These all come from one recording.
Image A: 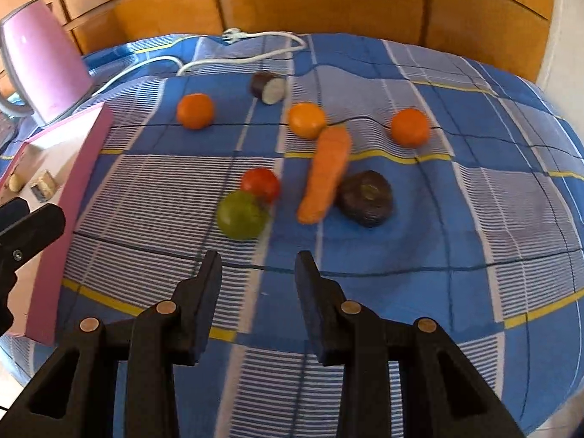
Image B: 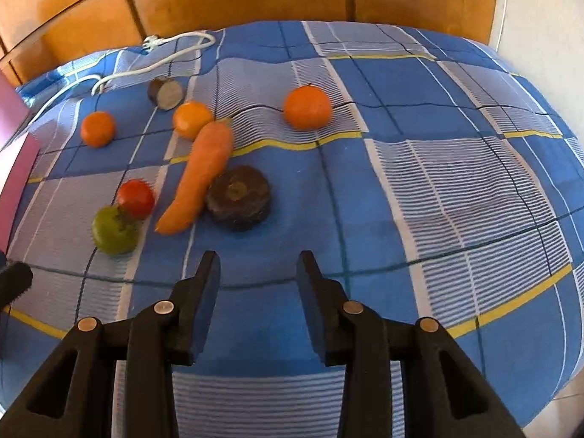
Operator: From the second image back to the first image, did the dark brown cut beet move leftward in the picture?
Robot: No.
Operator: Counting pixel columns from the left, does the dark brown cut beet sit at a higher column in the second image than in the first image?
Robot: No.
